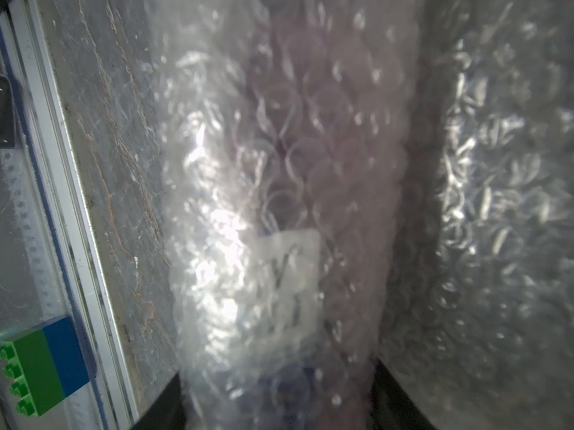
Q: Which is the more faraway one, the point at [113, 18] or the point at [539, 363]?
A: The point at [113, 18]
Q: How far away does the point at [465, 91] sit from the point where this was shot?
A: 7.9 cm
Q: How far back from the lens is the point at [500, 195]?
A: 8.0 cm
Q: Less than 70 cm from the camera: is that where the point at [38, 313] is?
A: Yes
